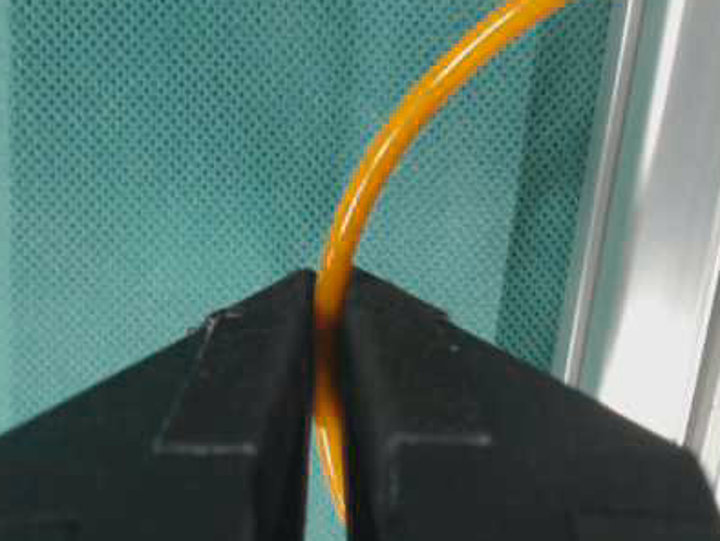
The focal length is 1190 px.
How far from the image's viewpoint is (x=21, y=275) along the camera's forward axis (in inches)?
7.74

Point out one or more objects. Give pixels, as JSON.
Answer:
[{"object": "rubber", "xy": [487, 33]}]

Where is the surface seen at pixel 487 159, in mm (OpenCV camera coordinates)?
(20, -17, 186)

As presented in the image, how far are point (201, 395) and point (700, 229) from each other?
85 millimetres

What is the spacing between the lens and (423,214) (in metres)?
0.190

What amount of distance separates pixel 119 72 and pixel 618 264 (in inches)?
3.20

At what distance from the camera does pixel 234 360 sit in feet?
0.360

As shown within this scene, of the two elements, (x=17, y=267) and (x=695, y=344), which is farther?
(x=17, y=267)

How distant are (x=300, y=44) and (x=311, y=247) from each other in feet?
0.107

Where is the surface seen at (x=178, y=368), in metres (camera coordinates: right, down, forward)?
(-0.016, 0.009, 0.106)

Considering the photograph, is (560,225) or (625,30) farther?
(560,225)

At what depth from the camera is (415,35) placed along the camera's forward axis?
180 millimetres

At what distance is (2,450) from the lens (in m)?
0.086

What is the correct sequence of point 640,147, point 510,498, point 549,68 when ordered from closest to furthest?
point 510,498, point 640,147, point 549,68

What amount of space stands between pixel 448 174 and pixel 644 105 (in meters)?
0.041

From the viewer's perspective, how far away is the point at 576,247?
18.3 centimetres

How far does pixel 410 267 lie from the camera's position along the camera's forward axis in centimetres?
19.4

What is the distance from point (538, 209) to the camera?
19.0 centimetres
